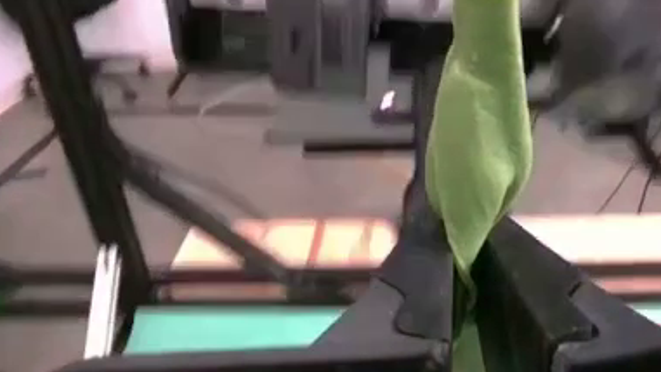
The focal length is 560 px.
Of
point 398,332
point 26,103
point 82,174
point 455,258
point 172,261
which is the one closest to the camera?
point 398,332

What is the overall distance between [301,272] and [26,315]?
0.349 m

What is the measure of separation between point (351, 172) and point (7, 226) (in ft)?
4.581

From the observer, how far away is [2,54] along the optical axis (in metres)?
3.294

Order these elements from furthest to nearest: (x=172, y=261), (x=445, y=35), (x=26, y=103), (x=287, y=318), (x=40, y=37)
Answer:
(x=26, y=103)
(x=172, y=261)
(x=287, y=318)
(x=40, y=37)
(x=445, y=35)

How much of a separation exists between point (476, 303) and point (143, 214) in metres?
0.640

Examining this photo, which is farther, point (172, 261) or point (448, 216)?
point (172, 261)

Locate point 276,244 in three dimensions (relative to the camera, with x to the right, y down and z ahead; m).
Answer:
(-0.072, 0.081, 0.829)

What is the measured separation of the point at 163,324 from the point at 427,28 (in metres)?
0.638

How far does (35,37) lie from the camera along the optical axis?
1.804ft

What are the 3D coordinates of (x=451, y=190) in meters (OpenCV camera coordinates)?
(0.019, 0.001, 0.088)

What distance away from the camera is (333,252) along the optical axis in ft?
2.616

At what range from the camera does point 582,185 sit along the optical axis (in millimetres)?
2237

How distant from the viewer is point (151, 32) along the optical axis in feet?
11.631

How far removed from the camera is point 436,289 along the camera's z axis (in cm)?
7.2

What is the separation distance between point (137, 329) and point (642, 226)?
2.243 feet

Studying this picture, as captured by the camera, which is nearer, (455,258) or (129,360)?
(129,360)

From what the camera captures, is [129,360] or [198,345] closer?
[129,360]

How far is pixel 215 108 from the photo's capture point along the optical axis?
320.3cm

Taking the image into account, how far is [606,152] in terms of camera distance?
2.423m

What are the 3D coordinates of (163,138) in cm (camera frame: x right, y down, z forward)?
(-80.9, -24.4, 294.2)

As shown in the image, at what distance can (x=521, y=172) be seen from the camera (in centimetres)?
8.6

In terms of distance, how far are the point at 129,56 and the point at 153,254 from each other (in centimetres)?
317.6
